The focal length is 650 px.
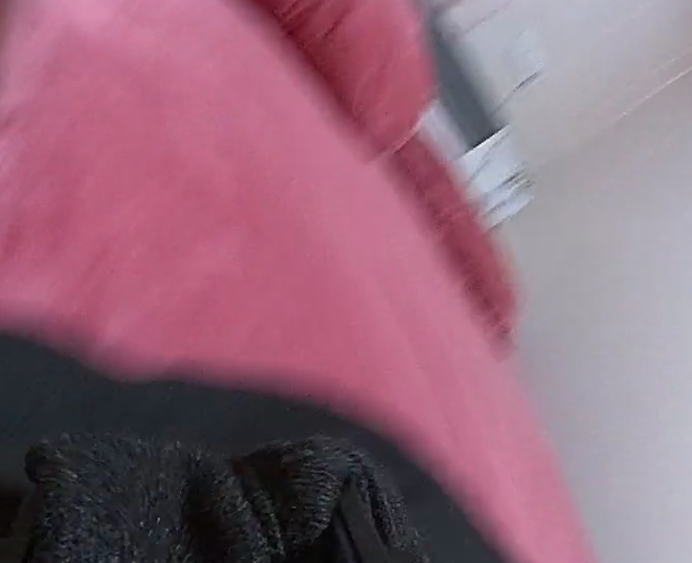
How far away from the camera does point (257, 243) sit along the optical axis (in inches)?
18.70

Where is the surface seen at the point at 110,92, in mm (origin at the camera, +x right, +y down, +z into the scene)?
(-158, -133, 408)

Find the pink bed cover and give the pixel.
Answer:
(177, 134)

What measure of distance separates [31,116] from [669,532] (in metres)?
2.235

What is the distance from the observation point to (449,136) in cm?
245.3

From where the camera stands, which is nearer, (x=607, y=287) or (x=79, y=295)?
(x=79, y=295)

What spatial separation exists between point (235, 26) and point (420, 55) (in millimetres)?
604

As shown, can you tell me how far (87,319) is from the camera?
0.268 metres

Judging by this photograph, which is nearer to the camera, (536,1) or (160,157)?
(160,157)

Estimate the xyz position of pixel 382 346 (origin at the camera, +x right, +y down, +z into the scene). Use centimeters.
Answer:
(3.6, 6.2, 62.1)

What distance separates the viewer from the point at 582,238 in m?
2.648

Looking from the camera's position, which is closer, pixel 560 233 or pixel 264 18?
pixel 264 18

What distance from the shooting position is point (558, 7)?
226.6cm

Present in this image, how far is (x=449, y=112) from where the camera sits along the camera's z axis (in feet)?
7.789

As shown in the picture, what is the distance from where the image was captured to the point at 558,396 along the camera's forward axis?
232.0cm

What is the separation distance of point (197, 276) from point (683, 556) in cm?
211.4

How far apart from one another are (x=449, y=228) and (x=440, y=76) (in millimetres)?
797

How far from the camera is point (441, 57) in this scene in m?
2.200

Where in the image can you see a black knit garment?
(93,396)
